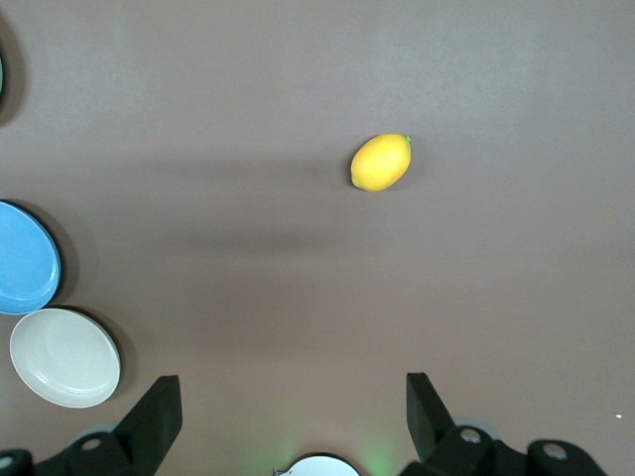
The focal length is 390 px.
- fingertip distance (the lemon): 36 centimeters.
